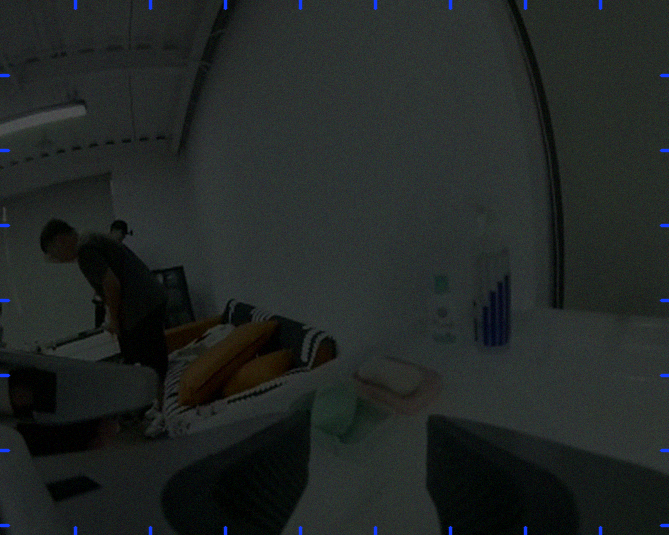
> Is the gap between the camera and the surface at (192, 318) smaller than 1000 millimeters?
no
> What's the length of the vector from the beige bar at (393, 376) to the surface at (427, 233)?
330 millimeters
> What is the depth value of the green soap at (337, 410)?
271 millimeters
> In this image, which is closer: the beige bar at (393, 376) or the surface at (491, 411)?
the surface at (491, 411)
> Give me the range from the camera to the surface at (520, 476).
39 millimeters
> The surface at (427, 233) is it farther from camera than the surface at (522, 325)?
yes
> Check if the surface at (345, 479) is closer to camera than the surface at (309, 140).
yes
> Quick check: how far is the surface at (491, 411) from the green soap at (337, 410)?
177 millimeters
